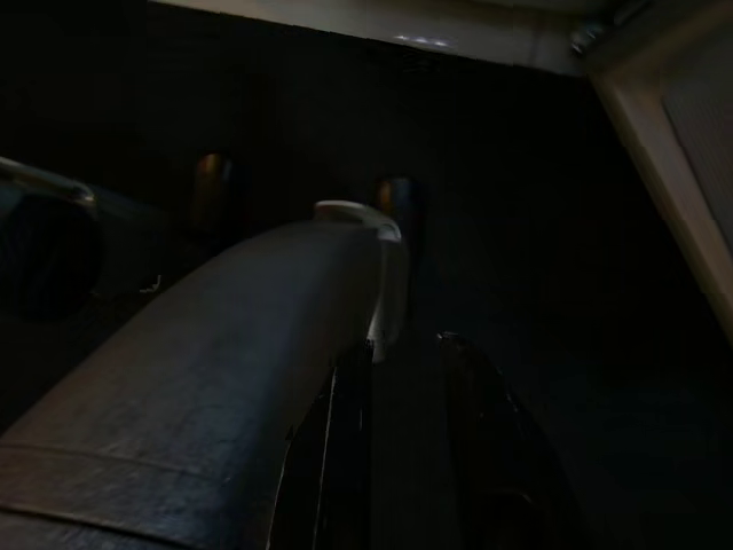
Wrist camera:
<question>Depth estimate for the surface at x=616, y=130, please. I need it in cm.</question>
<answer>The surface at x=616, y=130 sits about 52.4 centimeters away.</answer>
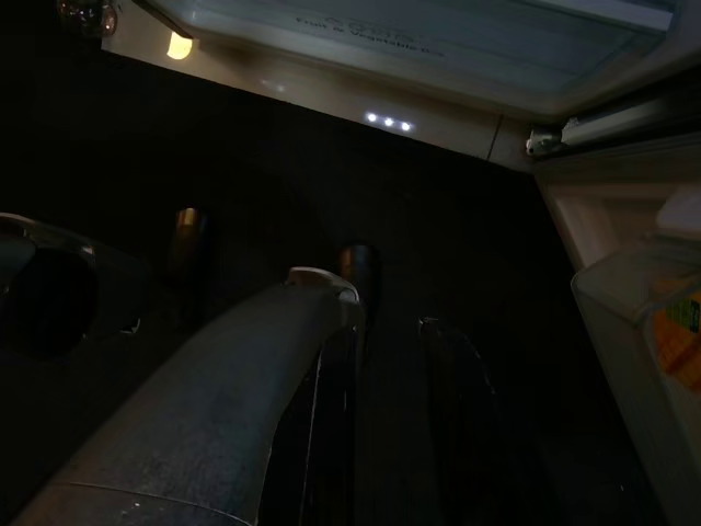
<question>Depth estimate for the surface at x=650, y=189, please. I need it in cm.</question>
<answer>The surface at x=650, y=189 sits about 31.6 centimeters away.</answer>
